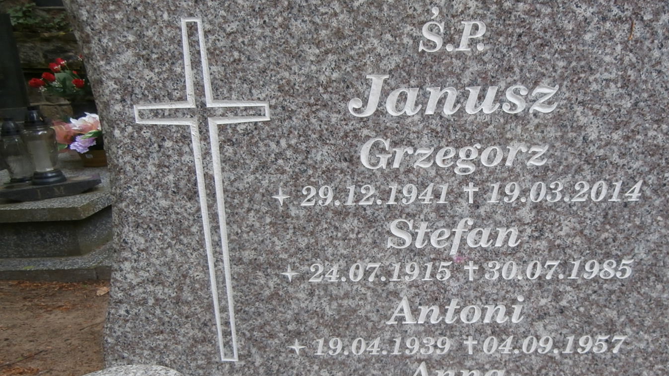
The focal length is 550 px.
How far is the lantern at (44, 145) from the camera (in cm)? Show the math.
Opposite edges: (34, 106), (49, 184)
Actual span ≈ 30.9 cm
Apparent span = √((49 − 34)² + (184 − 106)²) = 79 px
Distance from the camera = focal length × actual span / apparent span = 550 × 30.9 / 79 = 215.1 cm
